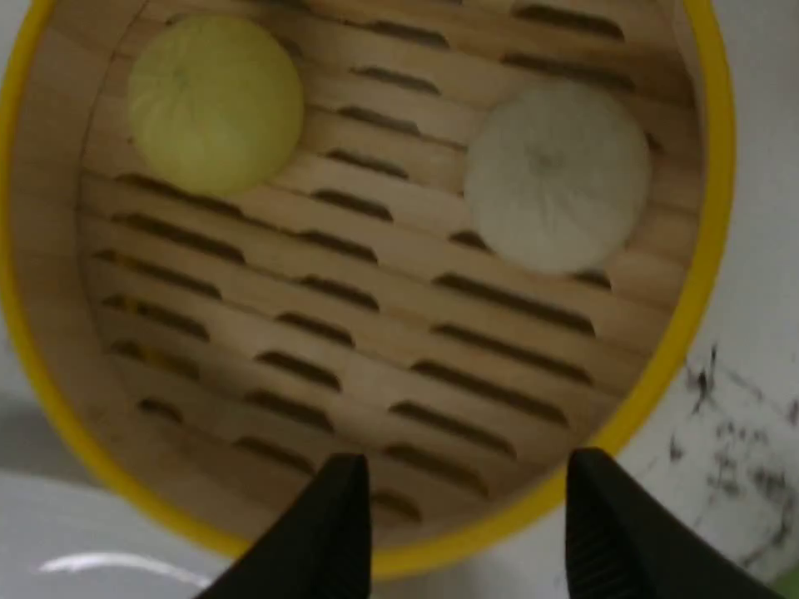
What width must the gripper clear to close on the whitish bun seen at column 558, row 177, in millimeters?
It measures about 55 mm.
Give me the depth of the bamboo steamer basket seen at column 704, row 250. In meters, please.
Looks like 0.200 m.
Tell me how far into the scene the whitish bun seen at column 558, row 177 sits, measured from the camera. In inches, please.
8.8 in or so.
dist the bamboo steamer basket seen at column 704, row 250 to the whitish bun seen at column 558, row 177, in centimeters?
About 4.8 cm apart.
